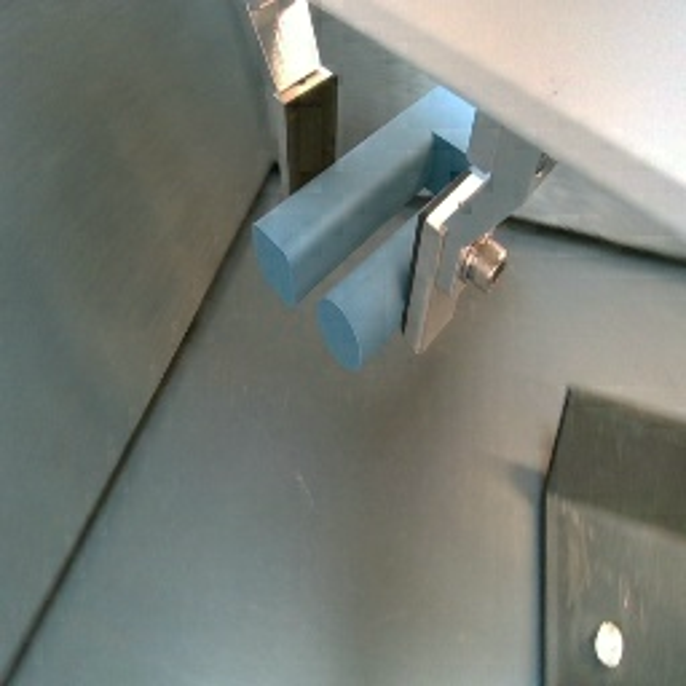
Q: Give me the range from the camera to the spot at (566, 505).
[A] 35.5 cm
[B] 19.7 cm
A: B
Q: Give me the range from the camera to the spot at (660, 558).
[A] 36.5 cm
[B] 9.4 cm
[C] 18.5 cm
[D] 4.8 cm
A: C
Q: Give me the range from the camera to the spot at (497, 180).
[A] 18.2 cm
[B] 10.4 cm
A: B
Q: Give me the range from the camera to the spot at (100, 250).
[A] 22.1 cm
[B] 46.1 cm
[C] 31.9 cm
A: A
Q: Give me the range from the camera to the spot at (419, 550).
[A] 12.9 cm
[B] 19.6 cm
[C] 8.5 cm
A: B
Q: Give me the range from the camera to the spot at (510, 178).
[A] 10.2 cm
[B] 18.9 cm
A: A
